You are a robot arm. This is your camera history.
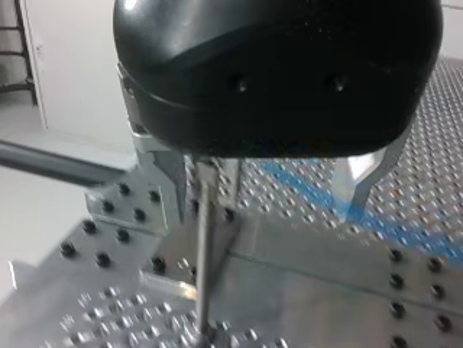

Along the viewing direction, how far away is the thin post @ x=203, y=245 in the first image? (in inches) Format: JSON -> {"value_in": 9.4}
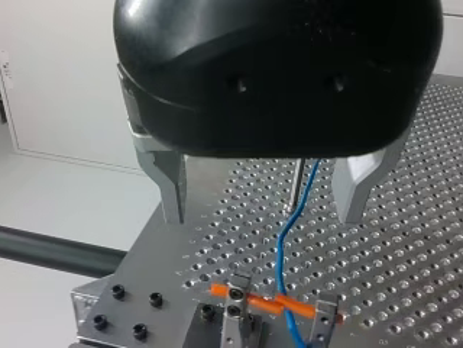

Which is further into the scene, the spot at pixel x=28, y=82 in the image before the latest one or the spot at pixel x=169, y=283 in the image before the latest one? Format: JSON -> {"value": "spot at pixel x=28, y=82 in the image before the latest one"}
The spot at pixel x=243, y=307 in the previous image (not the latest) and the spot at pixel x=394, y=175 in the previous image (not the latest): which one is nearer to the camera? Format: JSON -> {"value": "spot at pixel x=243, y=307 in the previous image (not the latest)"}
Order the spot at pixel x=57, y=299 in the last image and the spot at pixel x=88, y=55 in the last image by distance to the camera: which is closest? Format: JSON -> {"value": "spot at pixel x=57, y=299 in the last image"}
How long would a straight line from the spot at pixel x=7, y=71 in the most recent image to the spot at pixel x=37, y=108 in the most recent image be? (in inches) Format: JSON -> {"value_in": 6.2}
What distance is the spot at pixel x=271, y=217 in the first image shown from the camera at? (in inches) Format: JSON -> {"value_in": 15.4}
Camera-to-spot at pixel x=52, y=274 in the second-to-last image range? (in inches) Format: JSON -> {"value_in": 12.4}
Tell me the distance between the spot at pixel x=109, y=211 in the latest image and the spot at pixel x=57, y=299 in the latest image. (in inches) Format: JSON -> {"value_in": 15.6}
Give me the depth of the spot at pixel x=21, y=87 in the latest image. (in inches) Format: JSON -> {"value_in": 65.0}
